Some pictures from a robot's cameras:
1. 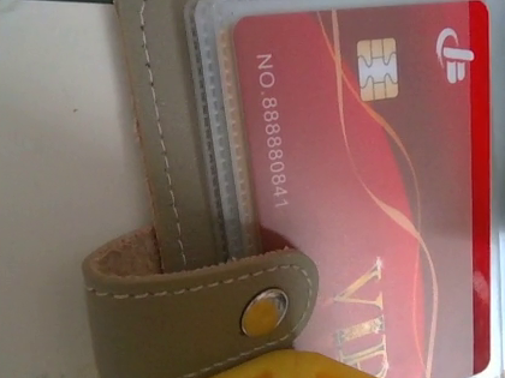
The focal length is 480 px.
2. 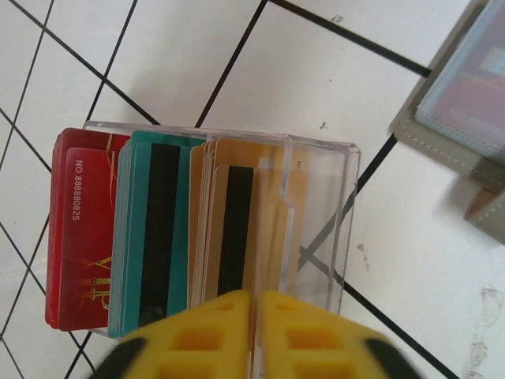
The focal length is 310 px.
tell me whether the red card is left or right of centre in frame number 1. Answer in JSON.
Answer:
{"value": "right"}
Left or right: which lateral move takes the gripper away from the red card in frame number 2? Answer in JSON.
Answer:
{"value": "right"}
